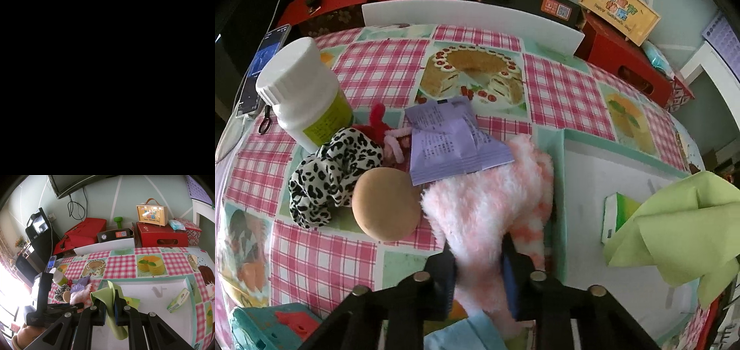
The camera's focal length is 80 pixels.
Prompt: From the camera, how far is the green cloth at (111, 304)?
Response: 92 mm.

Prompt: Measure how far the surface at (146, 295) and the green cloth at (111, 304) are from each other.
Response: 168 mm.

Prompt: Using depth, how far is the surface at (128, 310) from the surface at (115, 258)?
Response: 310 mm.

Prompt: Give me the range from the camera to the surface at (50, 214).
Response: 590 mm.

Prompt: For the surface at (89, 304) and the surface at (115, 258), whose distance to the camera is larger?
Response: The surface at (115, 258).

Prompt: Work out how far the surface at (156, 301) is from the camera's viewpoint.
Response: 193 mm.

